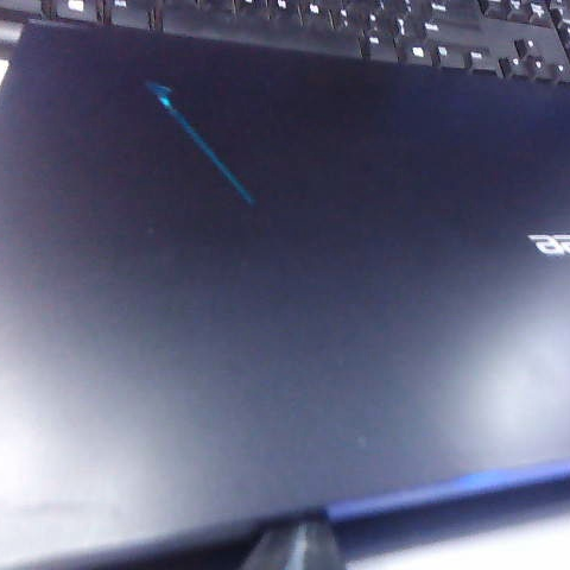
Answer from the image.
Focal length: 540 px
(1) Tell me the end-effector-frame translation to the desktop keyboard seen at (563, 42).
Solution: 156 mm right; 44 mm up; 365 mm forward
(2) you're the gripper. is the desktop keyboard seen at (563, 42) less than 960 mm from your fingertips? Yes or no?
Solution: yes
